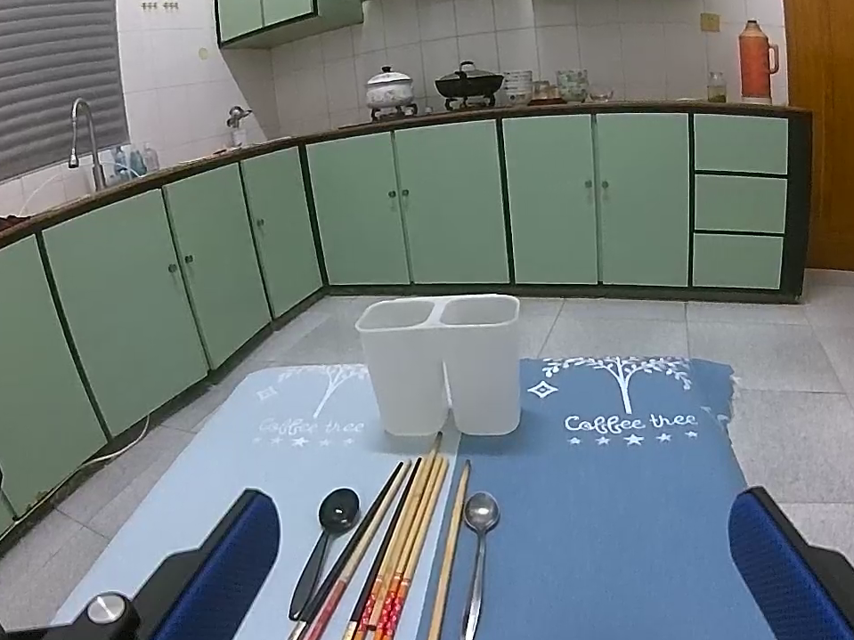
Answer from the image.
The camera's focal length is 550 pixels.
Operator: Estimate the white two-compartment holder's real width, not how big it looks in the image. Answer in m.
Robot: 0.142 meters.
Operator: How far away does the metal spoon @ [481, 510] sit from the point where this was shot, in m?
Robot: 0.430 meters.
